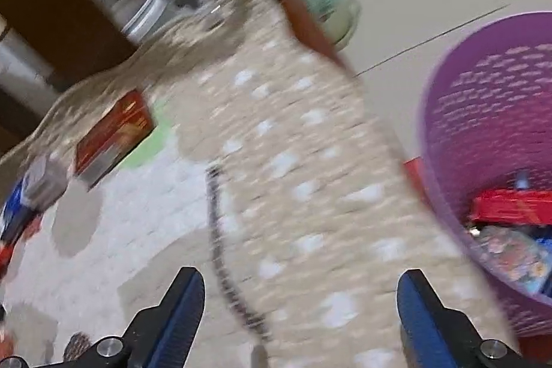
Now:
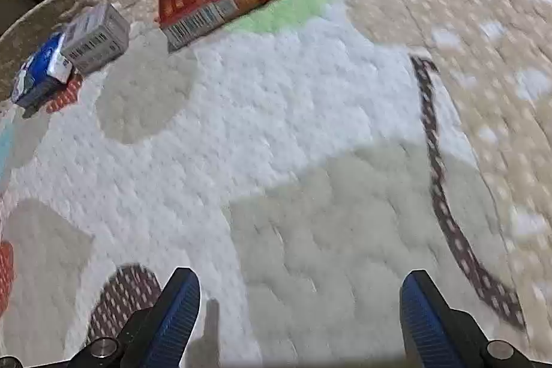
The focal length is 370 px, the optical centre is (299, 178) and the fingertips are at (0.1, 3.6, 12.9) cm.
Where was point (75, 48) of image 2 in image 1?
[32, 191]
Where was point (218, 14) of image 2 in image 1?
[110, 157]
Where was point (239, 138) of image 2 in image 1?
[123, 243]
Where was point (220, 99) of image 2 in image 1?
[113, 219]
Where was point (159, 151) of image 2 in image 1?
[86, 259]
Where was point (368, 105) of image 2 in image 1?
[184, 209]
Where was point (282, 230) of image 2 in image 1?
[144, 297]
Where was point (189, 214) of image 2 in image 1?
[102, 296]
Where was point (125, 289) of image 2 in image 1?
[75, 348]
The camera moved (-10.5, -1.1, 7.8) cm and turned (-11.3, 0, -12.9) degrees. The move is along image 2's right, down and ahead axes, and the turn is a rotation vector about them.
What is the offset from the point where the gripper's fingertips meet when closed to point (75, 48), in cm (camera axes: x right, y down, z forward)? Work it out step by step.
In image 1: (32, 191)
Lens distortion: too large to triangulate
Estimated depth ≈ 23.4 cm
Right of the camera ≈ -17.3 cm
Down from the camera ≈ -10.0 cm
Offset = (right, down, depth) − fingertips = (-17.3, -10.0, 23.4) − (0.1, 3.6, 12.9) = (-17.4, -13.6, 10.5) cm
Would closing now pinch that exact spot? no
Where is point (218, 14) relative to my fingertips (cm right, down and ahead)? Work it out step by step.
In image 1: (110, 157)
Lens distortion: too large to triangulate
Estimated depth ≈ 20.6 cm
Right of the camera ≈ -5.0 cm
Down from the camera ≈ -10.0 cm
Offset = (right, down, depth) − fingertips = (-5.0, -10.0, 20.6) − (0.1, 3.6, 12.9) = (-5.1, -13.6, 7.7) cm
Would closing now pinch that exact spot? no
